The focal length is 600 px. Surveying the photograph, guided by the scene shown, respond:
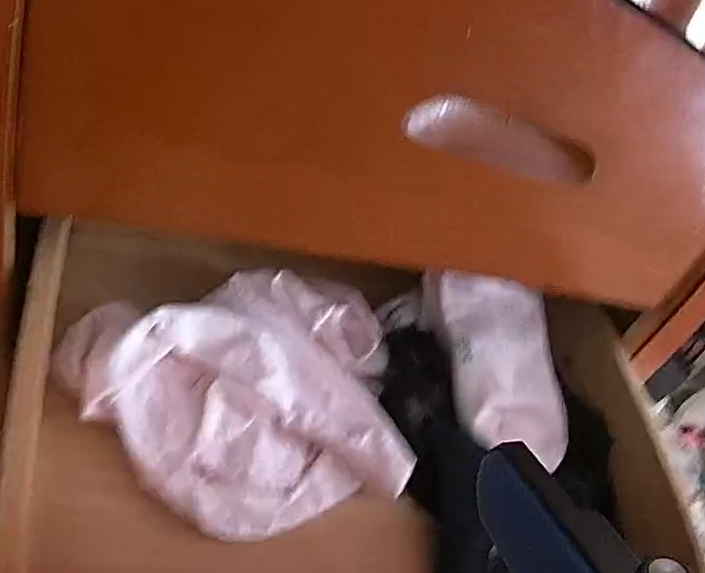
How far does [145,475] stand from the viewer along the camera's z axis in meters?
0.24

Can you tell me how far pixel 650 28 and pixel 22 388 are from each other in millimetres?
281

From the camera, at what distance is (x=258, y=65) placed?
0.18m

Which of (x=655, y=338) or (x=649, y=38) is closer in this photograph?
(x=649, y=38)

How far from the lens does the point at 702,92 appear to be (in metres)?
0.23

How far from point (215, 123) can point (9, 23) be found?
7.9cm

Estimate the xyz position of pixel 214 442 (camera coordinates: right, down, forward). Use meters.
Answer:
(-0.062, 0.073, 0.266)

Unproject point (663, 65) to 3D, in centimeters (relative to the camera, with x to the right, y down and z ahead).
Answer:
(13.8, -9.0, 21.9)

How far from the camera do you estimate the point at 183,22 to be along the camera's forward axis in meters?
0.17

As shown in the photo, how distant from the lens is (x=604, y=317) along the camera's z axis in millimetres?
398

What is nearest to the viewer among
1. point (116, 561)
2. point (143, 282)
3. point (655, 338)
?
point (116, 561)

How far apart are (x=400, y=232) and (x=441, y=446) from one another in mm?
127

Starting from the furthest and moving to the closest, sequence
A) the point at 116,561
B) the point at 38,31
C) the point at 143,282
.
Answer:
the point at 143,282 > the point at 116,561 > the point at 38,31

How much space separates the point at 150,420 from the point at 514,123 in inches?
8.02

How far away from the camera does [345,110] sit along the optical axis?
20.7cm

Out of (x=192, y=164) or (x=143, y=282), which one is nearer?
(x=192, y=164)

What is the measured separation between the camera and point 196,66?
18.0cm

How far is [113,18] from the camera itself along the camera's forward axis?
16.0 centimetres

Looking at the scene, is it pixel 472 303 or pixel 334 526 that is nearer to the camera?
pixel 334 526

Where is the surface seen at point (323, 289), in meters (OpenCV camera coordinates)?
(-0.016, 0.002, 0.337)

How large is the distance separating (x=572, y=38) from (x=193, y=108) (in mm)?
144

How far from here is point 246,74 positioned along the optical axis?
18.7 centimetres

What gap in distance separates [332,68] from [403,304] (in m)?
0.20
